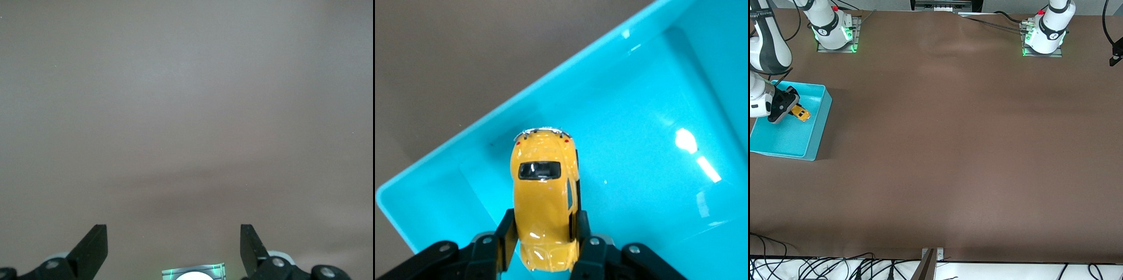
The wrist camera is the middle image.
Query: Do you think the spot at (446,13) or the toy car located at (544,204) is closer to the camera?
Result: toy car located at (544,204)
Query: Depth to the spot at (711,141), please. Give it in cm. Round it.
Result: 23
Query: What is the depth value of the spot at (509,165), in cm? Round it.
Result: 27
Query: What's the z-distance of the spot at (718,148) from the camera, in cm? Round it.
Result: 23
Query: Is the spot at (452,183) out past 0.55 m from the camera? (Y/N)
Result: N.
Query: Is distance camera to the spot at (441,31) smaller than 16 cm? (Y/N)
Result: N.
